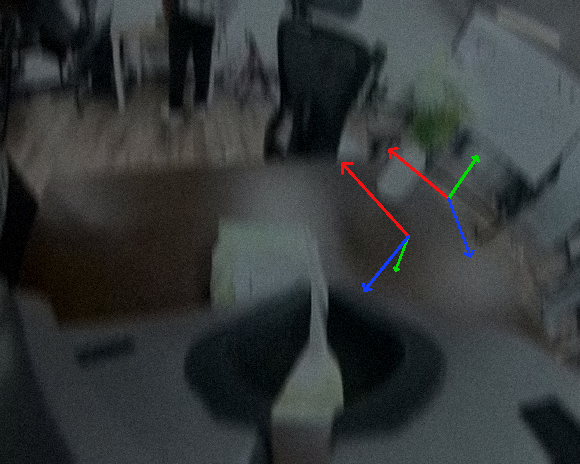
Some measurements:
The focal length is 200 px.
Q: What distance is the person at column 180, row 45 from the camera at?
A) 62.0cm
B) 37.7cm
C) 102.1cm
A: C) 102.1cm
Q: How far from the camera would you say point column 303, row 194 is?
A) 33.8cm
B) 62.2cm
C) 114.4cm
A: A) 33.8cm
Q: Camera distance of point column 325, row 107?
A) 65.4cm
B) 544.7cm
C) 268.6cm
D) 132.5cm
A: A) 65.4cm
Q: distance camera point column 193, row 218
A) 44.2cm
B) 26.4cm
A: B) 26.4cm
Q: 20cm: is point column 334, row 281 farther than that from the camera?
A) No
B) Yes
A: B) Yes
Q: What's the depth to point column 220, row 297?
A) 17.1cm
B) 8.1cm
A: A) 17.1cm
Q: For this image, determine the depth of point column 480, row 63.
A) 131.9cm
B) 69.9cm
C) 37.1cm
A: B) 69.9cm
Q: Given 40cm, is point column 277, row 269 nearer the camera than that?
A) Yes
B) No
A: A) Yes
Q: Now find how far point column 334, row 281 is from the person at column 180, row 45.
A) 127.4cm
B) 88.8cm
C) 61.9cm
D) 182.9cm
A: D) 182.9cm
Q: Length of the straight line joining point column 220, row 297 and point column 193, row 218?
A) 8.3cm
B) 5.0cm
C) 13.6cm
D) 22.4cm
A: C) 13.6cm
